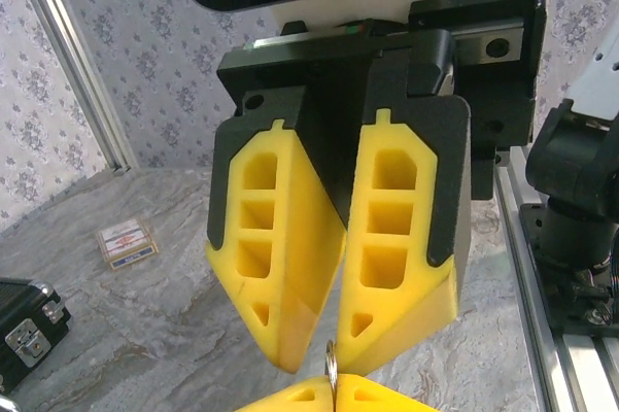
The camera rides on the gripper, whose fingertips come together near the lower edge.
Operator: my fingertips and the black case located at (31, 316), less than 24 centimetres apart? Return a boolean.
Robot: false
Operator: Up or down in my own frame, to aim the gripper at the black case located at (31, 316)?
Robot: down
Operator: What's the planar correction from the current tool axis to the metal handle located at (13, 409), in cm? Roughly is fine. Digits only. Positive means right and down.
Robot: [-26, 19]
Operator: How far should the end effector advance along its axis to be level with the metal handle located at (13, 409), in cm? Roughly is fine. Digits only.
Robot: 16
